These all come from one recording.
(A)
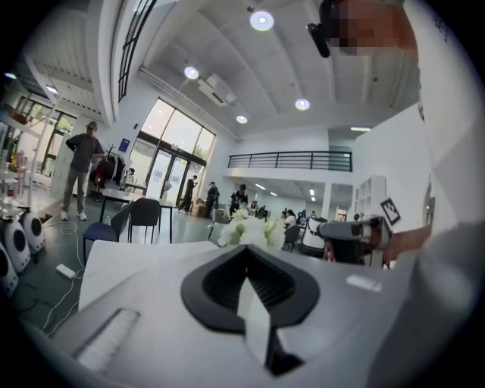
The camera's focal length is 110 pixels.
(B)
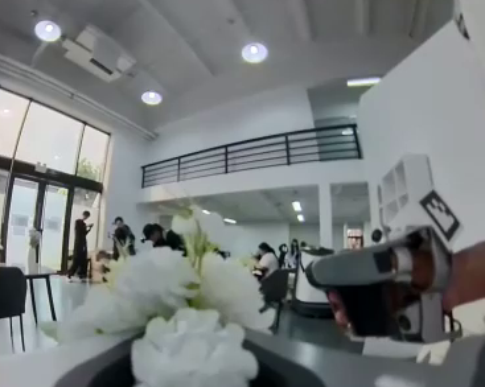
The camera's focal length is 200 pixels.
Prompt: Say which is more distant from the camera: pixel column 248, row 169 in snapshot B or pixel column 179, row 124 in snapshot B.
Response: Pixel column 179, row 124 in snapshot B.

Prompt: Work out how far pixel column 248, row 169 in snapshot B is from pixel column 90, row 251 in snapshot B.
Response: 4.5 m.

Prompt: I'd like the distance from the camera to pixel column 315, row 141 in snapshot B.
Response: 4.6 m.

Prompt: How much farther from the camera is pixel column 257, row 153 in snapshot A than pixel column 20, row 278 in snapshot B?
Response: 4.8 m.

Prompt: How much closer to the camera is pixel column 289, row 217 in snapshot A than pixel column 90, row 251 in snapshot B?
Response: 0.6 m.

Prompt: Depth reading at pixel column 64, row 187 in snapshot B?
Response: 3.7 m.

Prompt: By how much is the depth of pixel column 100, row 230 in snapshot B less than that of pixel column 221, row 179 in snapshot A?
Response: 2.1 m.

